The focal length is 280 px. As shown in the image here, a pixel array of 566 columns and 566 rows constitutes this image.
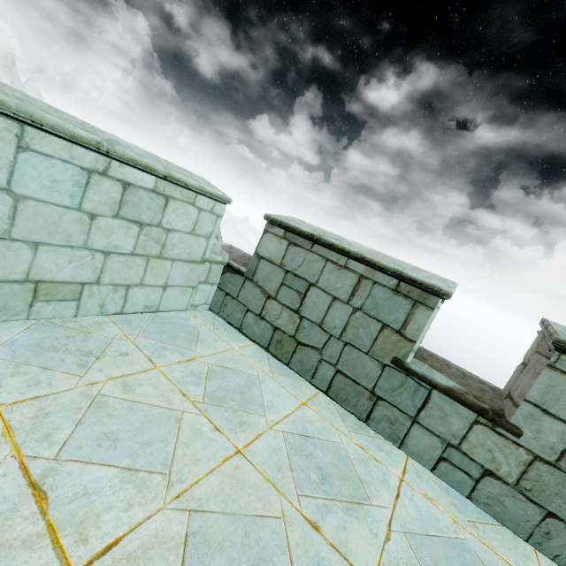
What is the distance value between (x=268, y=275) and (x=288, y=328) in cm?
75

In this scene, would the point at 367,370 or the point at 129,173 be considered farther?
the point at 367,370

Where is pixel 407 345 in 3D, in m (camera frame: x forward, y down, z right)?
(2.88, 0.64, 1.27)

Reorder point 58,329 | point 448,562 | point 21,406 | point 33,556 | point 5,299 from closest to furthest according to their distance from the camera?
point 33,556 → point 21,406 → point 448,562 → point 5,299 → point 58,329

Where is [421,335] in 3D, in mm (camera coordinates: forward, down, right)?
(2834, 527, 1386)

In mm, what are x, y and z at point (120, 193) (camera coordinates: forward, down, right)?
(2619, -831, -1502)

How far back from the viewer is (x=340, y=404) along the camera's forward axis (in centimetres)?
322

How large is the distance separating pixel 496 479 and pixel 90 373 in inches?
138

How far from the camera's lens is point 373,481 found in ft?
7.61

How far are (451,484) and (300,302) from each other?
2.30m

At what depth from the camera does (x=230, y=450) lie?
80.3 inches

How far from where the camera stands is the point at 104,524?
135cm

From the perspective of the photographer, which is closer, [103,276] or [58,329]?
[58,329]

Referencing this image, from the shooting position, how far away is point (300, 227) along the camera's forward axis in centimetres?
354

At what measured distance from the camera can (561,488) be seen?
2.27 metres

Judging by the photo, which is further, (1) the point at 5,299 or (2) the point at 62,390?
(1) the point at 5,299

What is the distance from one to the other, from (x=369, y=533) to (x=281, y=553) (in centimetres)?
68

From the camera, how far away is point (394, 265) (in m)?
3.01

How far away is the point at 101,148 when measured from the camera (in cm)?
234

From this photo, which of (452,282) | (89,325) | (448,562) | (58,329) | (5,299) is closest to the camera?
(448,562)

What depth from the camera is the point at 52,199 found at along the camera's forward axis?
2.24 m

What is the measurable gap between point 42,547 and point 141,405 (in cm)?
93

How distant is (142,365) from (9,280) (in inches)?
48.6
